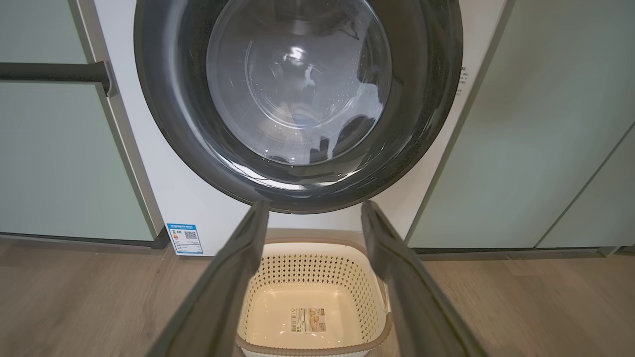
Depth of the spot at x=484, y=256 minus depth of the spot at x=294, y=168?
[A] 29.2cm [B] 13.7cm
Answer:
[A] 29.2cm
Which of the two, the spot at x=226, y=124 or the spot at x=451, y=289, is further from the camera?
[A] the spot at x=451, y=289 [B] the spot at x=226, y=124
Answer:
[A] the spot at x=451, y=289
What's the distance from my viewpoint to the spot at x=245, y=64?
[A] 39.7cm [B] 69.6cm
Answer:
[A] 39.7cm
